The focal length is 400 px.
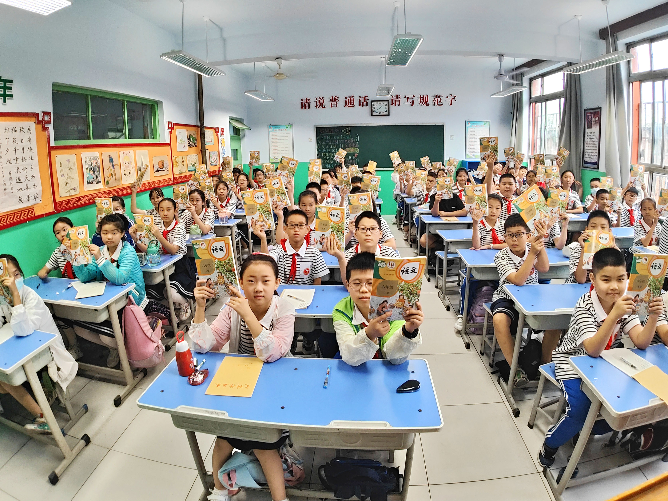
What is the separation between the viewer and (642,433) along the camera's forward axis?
2.04 meters

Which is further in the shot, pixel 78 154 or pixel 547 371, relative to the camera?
pixel 78 154

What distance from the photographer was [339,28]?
5.60m

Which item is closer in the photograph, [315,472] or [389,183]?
[315,472]

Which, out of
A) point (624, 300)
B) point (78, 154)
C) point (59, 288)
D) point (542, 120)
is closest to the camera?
point (624, 300)

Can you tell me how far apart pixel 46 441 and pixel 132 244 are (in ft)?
5.81

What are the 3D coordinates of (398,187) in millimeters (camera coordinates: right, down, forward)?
(1214, -1190, 7473)

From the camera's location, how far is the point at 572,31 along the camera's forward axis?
603 centimetres

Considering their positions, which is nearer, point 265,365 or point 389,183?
point 265,365

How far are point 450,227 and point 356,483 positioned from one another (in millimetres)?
3554

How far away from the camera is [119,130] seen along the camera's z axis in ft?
16.5

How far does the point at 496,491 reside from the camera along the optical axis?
195 centimetres

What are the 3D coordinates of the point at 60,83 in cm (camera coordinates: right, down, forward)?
(-267, -163, 387)

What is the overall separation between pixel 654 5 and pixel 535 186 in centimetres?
450

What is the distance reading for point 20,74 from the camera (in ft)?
11.0

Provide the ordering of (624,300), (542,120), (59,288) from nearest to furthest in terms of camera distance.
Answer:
(624,300) → (59,288) → (542,120)

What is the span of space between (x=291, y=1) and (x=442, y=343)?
4348 mm

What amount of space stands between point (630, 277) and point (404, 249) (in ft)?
14.7

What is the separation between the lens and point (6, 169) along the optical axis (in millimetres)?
3164

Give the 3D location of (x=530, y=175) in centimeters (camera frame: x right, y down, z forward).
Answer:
(300, -114, 601)

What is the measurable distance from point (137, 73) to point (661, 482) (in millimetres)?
6139

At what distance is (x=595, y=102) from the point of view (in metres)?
6.78

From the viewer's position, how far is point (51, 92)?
3.77 m
